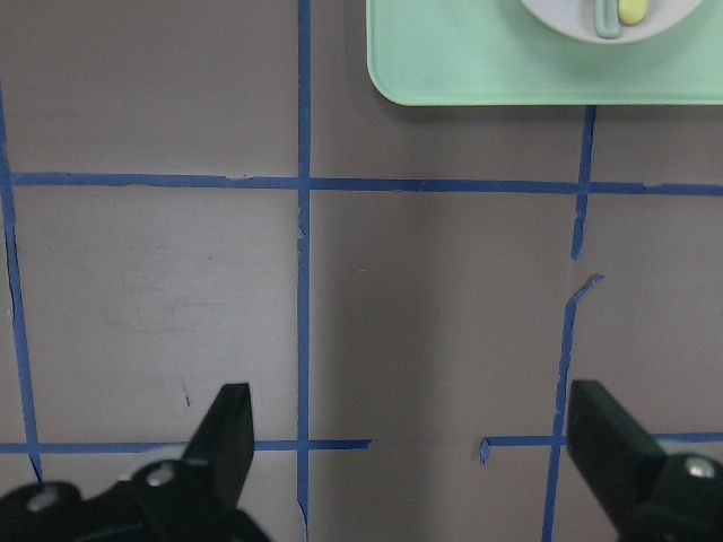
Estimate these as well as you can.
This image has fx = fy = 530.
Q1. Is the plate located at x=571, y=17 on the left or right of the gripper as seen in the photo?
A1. right

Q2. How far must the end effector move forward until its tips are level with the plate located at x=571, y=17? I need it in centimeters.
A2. 30.3 centimetres

